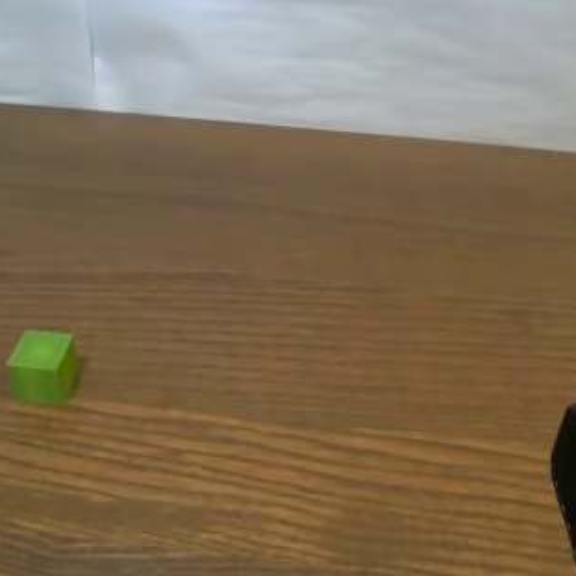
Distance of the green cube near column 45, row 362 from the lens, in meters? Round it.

0.31

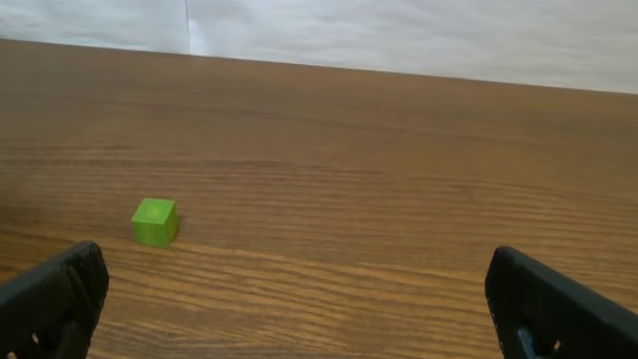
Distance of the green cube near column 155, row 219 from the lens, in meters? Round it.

0.31

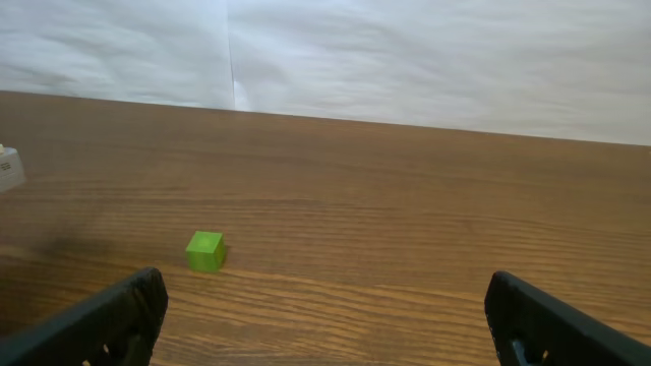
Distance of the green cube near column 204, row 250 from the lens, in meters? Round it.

0.31

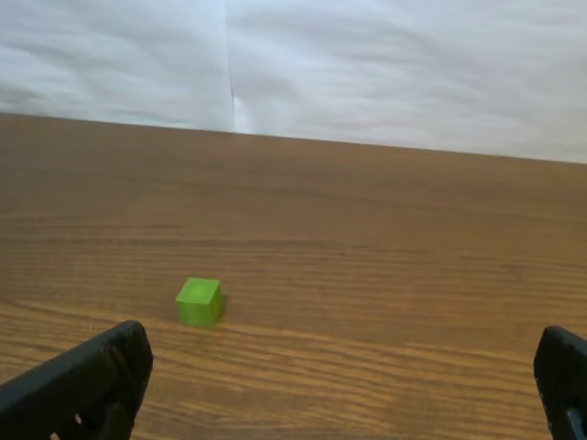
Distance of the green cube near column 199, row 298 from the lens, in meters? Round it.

0.31

